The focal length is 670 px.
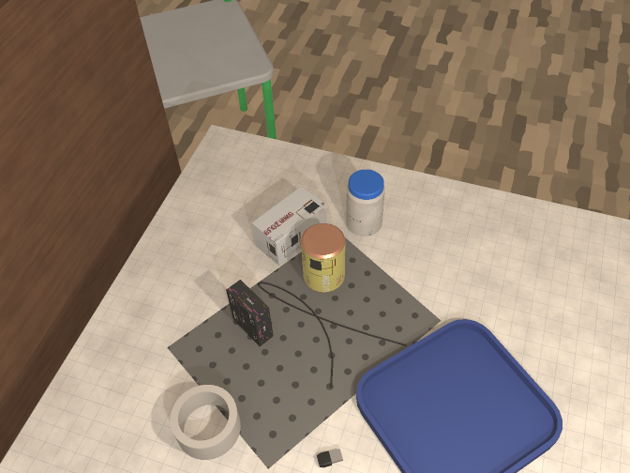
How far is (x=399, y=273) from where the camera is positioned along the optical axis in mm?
1200

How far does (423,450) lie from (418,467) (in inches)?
1.05

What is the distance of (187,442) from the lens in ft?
3.191

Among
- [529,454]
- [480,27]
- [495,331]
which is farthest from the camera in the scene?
[480,27]

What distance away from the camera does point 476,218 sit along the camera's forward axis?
1272 mm

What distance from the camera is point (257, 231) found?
1195 mm

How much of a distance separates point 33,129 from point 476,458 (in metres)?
0.858

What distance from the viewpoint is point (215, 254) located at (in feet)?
4.055

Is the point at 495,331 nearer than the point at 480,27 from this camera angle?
Yes

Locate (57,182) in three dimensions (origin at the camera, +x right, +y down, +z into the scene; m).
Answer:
(-0.449, -0.094, 1.172)

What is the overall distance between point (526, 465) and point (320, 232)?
0.477 metres

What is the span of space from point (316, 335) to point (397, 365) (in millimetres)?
144

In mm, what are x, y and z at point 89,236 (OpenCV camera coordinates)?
(-441, 1, 1314)

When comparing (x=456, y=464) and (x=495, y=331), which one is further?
(x=495, y=331)

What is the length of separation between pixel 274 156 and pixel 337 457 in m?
0.642

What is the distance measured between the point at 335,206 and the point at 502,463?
554mm

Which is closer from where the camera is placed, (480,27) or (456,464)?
(456,464)

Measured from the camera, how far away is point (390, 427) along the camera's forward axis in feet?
3.361

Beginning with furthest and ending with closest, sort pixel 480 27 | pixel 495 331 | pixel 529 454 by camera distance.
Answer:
1. pixel 480 27
2. pixel 495 331
3. pixel 529 454

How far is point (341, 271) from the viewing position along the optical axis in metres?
1.153

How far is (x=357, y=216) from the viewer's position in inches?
47.41

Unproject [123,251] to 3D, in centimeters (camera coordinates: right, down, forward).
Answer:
(-41.7, 3.4, 145.8)

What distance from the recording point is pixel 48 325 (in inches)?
49.31
